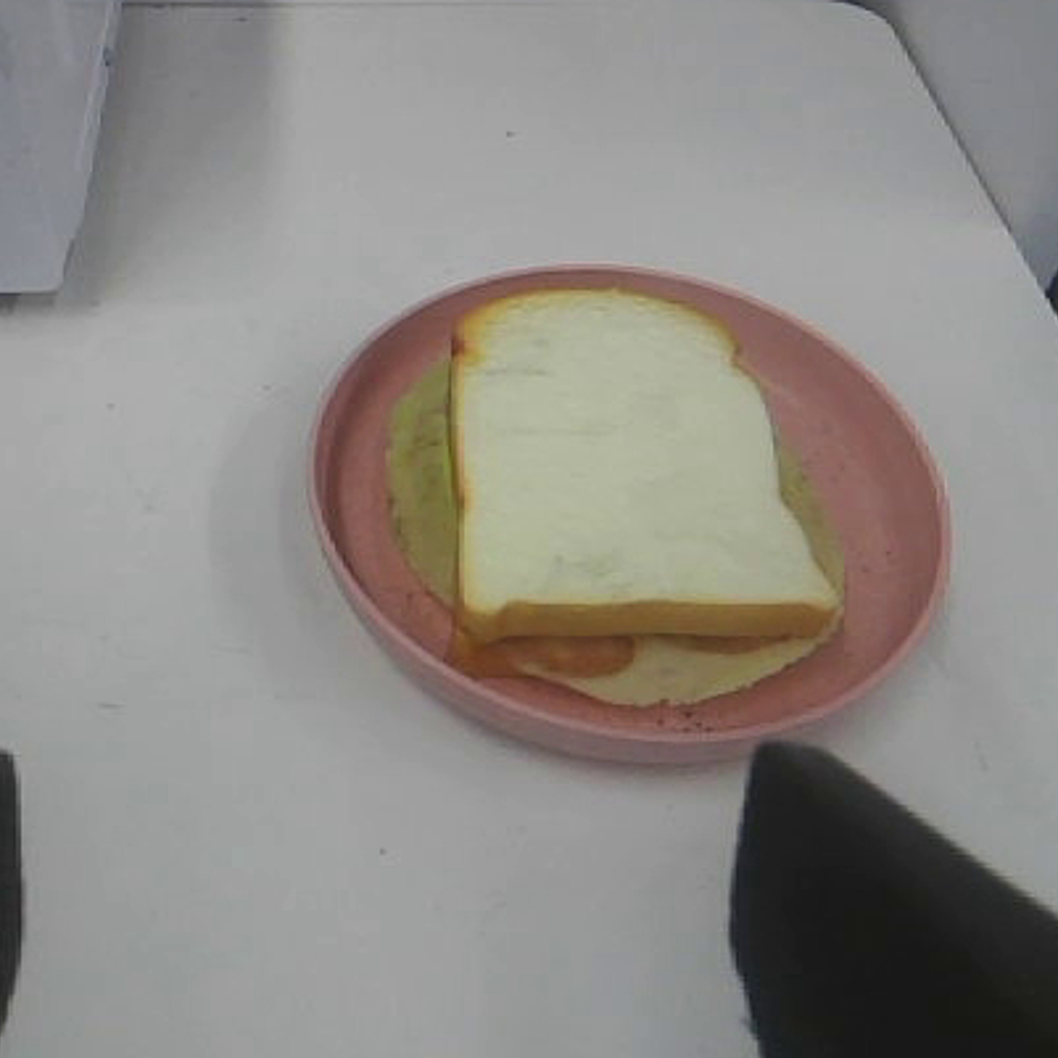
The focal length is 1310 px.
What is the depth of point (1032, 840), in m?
0.388
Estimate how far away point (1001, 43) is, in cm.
58.9
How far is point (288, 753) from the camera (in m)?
0.401
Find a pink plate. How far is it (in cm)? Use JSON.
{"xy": [864, 452], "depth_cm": 46.1}
